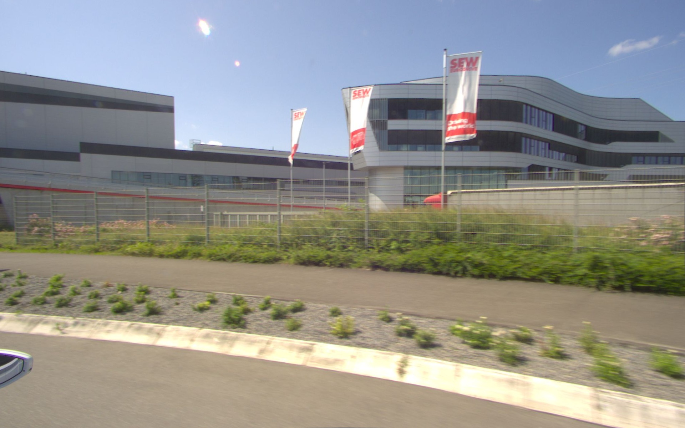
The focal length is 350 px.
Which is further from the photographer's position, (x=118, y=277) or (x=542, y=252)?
(x=118, y=277)

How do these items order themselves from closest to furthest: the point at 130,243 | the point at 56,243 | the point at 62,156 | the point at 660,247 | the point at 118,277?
the point at 660,247, the point at 118,277, the point at 130,243, the point at 56,243, the point at 62,156

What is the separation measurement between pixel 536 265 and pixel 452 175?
2.38 metres

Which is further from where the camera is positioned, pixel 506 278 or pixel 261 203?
pixel 261 203

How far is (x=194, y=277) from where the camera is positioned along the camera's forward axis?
24.7 feet

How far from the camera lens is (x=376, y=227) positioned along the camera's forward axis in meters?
8.95

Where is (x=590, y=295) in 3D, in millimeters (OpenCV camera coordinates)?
(3918, 1138, 5545)

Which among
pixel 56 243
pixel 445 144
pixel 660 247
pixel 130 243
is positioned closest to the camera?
pixel 660 247

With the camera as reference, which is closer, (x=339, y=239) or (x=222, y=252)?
(x=339, y=239)

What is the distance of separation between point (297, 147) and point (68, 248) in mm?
16797

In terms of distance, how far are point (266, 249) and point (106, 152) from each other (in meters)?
66.2

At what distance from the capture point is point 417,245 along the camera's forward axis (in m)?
8.07

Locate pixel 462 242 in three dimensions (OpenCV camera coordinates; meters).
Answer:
(2.64, 0.47, 7.74)

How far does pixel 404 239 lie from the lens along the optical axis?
8.24 m

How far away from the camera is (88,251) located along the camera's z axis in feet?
39.8

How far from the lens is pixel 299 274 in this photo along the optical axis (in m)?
7.59

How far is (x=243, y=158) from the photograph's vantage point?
242 feet

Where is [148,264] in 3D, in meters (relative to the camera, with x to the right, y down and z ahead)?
(-5.12, 1.10, 9.21)

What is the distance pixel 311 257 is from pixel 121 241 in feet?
25.5

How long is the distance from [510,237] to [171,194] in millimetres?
43210

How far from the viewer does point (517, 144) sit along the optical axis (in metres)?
49.0

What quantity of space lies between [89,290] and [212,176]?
68359mm

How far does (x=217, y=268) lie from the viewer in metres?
8.53
